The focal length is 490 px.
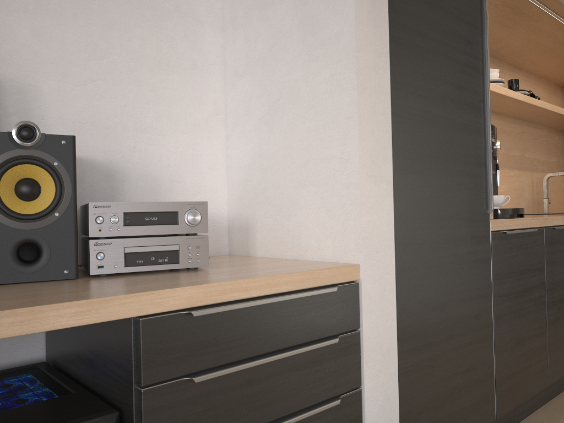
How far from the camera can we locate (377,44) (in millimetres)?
1358

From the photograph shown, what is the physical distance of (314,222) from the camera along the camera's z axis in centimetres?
142

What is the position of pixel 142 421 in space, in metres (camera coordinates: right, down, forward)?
(-0.25, 0.38, 0.88)

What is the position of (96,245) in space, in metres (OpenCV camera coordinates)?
(-0.43, 0.08, 1.13)

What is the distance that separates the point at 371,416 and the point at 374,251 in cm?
44

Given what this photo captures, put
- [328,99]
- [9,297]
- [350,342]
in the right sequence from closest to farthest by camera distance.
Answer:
[9,297] < [350,342] < [328,99]

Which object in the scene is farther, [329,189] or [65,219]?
[329,189]

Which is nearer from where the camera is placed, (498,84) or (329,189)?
(329,189)

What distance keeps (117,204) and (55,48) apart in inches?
21.4

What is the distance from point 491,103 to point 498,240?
1.35 m

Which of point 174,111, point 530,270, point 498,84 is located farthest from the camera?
point 498,84

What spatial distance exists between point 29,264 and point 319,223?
0.74 metres

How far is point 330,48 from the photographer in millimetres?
1363

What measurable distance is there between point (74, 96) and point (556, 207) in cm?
367

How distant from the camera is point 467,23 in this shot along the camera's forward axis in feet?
5.62

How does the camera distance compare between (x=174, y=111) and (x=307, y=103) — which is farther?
(x=174, y=111)

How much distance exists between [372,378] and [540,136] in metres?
3.05

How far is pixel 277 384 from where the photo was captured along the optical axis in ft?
3.58

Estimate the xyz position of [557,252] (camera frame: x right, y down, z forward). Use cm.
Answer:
(125, 19, 222)

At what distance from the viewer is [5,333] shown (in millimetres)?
737

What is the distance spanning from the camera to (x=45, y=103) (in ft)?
4.40

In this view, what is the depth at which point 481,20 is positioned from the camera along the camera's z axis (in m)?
1.78

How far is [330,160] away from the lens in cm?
137
